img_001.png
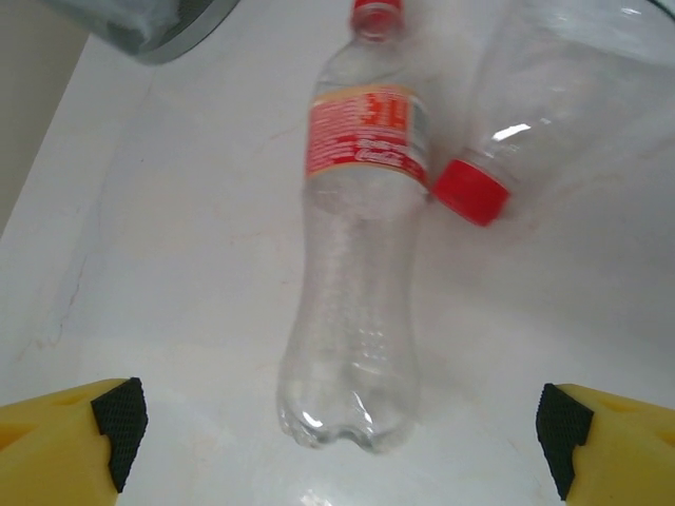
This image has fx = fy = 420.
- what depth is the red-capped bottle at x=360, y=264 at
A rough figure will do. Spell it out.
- seven inches
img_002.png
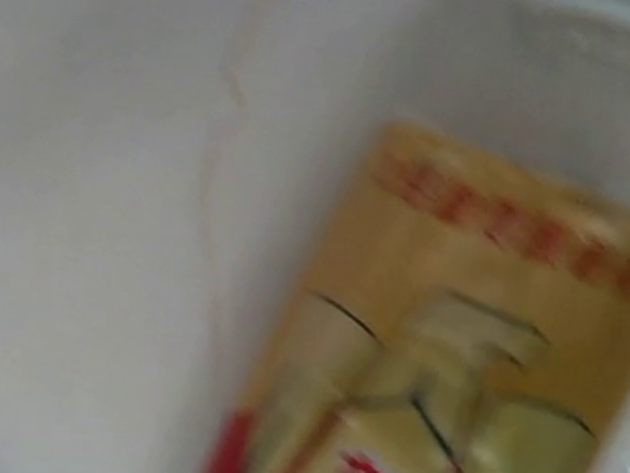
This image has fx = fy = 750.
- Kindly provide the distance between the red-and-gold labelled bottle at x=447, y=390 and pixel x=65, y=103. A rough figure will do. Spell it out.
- five inches
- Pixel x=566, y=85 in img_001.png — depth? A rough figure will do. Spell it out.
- seven inches
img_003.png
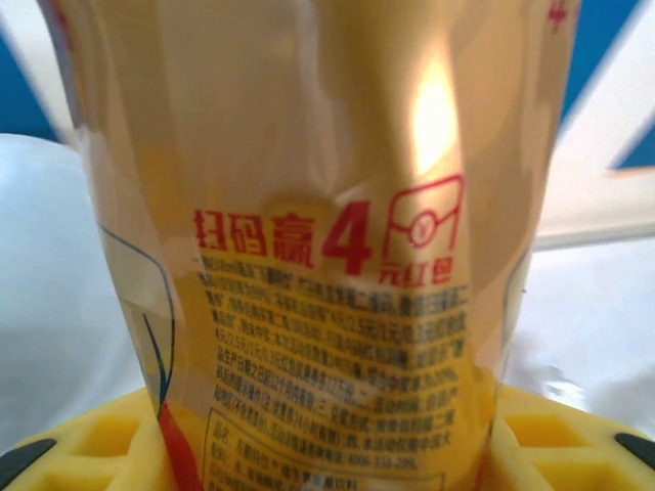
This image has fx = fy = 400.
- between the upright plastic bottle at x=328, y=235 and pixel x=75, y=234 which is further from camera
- pixel x=75, y=234
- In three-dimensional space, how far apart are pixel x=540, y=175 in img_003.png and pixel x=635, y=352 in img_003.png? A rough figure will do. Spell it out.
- twenty-four inches
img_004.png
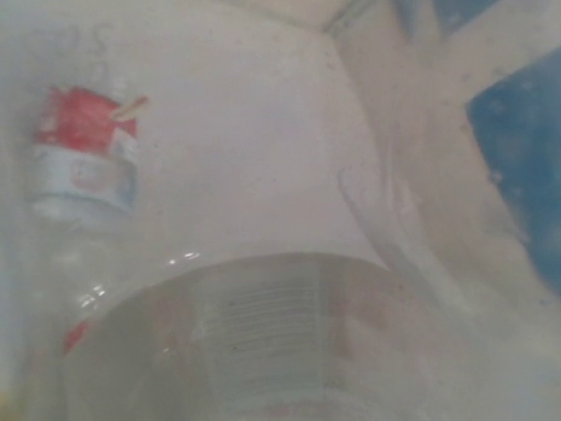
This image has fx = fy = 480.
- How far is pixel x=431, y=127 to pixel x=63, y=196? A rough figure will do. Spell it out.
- twenty-five inches
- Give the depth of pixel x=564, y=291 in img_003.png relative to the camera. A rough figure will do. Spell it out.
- twenty-three inches
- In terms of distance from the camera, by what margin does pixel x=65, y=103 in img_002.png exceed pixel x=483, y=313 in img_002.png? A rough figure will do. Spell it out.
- two inches
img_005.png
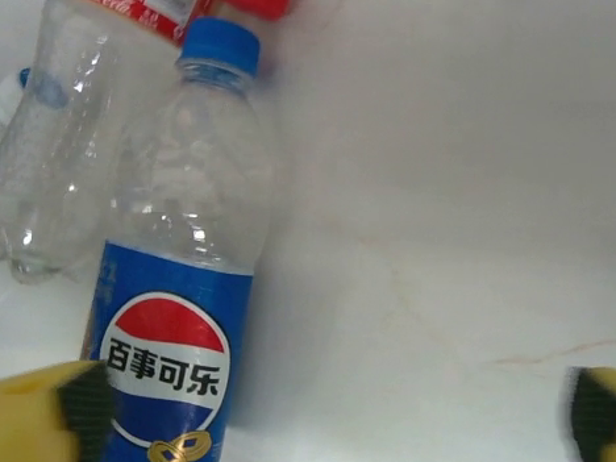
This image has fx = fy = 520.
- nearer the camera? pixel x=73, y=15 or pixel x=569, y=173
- pixel x=569, y=173
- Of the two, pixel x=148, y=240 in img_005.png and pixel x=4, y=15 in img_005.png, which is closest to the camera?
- pixel x=148, y=240 in img_005.png
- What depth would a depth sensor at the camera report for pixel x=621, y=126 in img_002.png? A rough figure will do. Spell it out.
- seven inches
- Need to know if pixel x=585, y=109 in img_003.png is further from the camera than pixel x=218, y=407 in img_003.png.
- yep
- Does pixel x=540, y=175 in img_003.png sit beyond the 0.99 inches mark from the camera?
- yep
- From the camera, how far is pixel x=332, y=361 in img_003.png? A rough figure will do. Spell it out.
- two inches
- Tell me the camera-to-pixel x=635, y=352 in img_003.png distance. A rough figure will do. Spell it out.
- twenty-one inches
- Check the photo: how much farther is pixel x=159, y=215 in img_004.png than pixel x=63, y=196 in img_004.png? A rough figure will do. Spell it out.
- five inches
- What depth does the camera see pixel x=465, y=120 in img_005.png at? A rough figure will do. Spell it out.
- seven inches
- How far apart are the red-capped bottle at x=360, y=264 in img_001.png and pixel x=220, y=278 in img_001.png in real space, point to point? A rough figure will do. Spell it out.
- five inches
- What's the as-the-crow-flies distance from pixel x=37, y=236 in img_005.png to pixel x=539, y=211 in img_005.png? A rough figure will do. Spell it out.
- eight inches
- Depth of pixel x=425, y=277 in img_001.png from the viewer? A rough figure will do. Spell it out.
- eight inches
